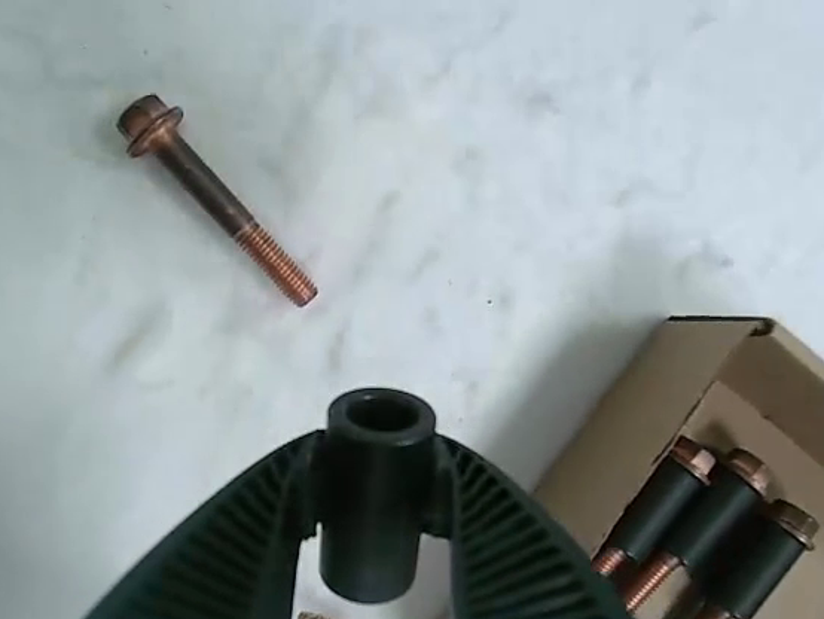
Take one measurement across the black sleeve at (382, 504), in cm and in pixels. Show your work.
Real size: about 4.2 cm
Edge pixels: (382, 389), (382, 601)
Apparent size = 601 - 389 = 212 px
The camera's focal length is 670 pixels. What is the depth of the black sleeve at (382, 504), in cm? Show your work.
Distance = focal length * real size / apparent size = 670 * 4.2 / 212 = 13.3 cm
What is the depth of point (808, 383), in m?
0.206
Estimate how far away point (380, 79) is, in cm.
21.4
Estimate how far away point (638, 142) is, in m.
0.233
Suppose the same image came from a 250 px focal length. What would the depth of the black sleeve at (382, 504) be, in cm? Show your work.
Distance = focal length * real size / apparent size = 250 * 4.2 / 212 = 5.0 cm
